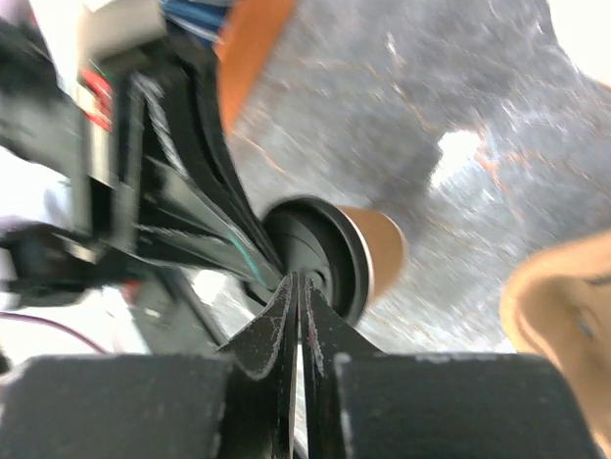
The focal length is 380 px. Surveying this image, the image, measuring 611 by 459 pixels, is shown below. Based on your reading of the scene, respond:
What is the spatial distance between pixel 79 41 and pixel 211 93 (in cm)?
5.5

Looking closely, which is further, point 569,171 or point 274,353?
point 569,171

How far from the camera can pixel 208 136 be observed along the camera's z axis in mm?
179

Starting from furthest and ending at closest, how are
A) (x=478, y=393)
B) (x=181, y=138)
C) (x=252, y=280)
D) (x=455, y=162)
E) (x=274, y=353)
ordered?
(x=455, y=162)
(x=252, y=280)
(x=181, y=138)
(x=274, y=353)
(x=478, y=393)

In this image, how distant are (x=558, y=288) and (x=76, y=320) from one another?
26.34 inches

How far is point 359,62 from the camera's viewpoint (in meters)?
0.29

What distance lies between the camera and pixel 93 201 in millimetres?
174

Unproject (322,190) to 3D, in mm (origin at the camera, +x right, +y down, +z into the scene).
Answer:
(14, -33, 323)

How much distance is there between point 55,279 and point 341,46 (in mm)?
359

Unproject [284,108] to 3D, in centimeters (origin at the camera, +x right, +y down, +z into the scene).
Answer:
(-1.9, -10.7, 33.8)

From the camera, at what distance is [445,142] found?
0.861 feet

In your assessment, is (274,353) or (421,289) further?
(421,289)

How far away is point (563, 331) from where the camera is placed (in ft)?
0.69

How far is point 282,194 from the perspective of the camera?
349 millimetres

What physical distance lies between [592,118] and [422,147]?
0.10 meters

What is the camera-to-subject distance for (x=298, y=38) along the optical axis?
32.3 cm

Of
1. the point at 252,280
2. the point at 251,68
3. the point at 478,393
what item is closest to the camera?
the point at 478,393

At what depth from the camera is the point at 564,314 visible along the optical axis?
0.720 feet

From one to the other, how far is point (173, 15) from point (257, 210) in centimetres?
17.6

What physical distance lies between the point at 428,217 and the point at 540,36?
0.13 metres

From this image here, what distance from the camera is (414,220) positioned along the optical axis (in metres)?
0.28

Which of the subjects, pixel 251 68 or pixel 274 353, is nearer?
pixel 274 353

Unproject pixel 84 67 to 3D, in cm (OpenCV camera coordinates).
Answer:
(-8.0, -5.9, 13.7)
